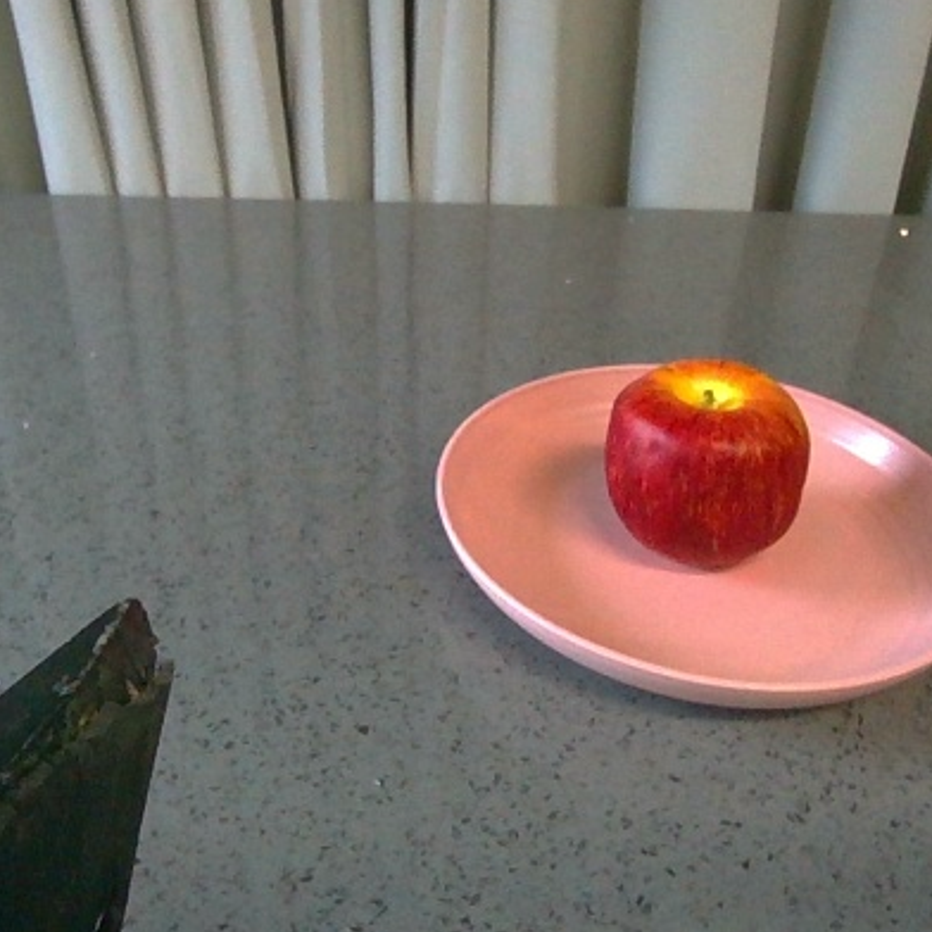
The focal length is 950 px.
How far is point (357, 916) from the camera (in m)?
0.23
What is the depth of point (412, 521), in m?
0.37
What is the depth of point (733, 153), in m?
0.71
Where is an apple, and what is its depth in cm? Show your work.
Location: (707, 457)
Endpoints: (707, 360), (707, 569)
Size in the image = 569 - 360 = 209 px
True size ≈ 7.4 cm
Distance = focal length × true size / size in the image = 950 × 7.4 / 209 = 33.6 cm
